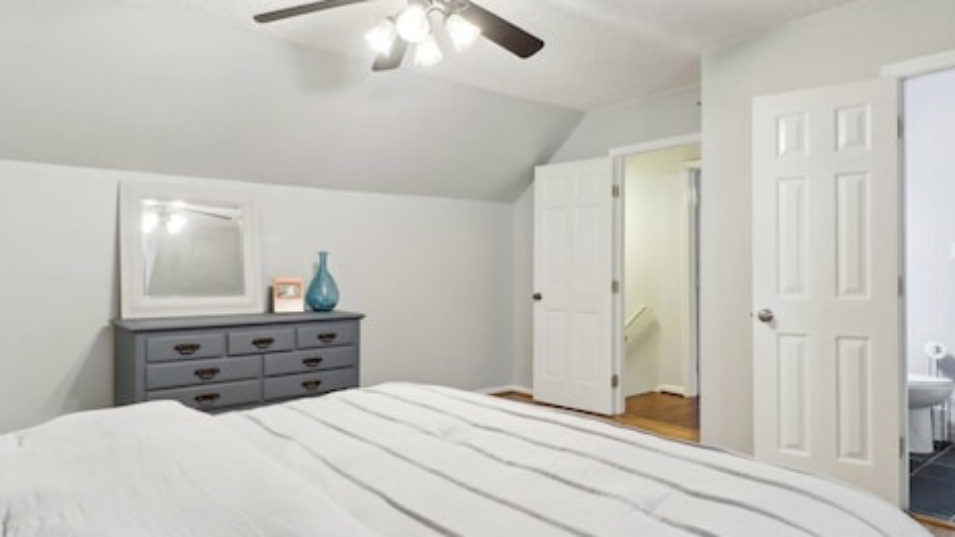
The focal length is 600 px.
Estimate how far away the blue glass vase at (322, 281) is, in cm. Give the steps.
Opposite edges: (322, 250), (322, 312)
True span ~ 42.0 cm
Span in the image = 312 - 250 = 62 px
Depth = focal length * true span / span in the image = 600 * 42.0 / 62 = 406.5 cm
